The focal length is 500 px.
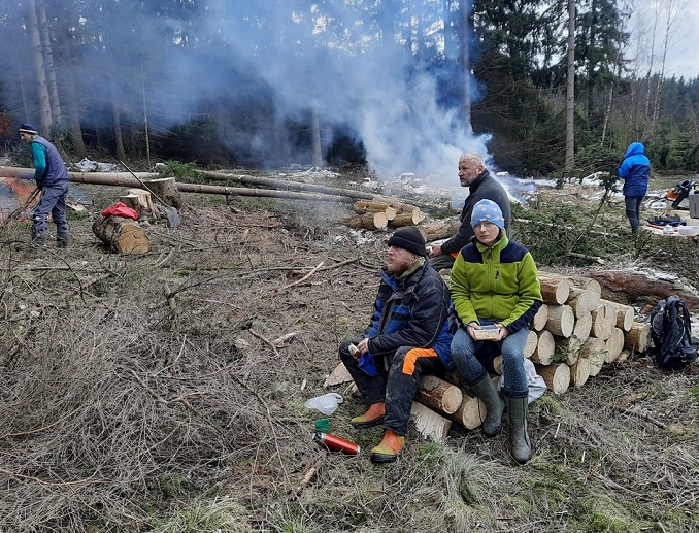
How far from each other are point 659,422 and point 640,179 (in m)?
6.35

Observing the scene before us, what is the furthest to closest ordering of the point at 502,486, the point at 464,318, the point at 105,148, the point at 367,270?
1. the point at 105,148
2. the point at 367,270
3. the point at 464,318
4. the point at 502,486

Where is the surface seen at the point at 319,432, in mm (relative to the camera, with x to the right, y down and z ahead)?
(-204, 1116, 3399)

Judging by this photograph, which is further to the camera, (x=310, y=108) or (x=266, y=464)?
(x=310, y=108)

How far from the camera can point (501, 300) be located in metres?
3.50

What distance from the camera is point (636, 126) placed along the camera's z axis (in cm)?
2869

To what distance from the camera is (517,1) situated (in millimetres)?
20790

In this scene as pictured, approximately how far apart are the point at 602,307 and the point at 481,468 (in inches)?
77.8

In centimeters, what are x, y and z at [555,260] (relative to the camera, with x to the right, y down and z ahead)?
(303, -9, 737)

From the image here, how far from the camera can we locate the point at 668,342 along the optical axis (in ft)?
14.4

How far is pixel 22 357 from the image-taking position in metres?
3.54

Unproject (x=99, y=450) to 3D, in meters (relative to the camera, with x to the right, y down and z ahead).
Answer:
(-1.43, 1.05, 2.91)

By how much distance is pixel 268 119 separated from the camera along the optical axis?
21.8 metres

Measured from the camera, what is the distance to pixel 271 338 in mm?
4994

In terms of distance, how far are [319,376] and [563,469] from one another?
205cm

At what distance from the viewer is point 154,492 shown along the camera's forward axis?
9.18 feet

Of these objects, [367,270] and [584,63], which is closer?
[367,270]

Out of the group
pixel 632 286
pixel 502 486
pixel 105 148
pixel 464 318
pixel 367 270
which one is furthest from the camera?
pixel 105 148

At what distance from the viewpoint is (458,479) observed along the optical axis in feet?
9.55

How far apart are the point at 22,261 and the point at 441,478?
5.04 m

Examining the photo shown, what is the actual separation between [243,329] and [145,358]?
3.63ft

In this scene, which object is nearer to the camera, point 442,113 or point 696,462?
point 696,462

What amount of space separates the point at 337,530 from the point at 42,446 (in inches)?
67.5
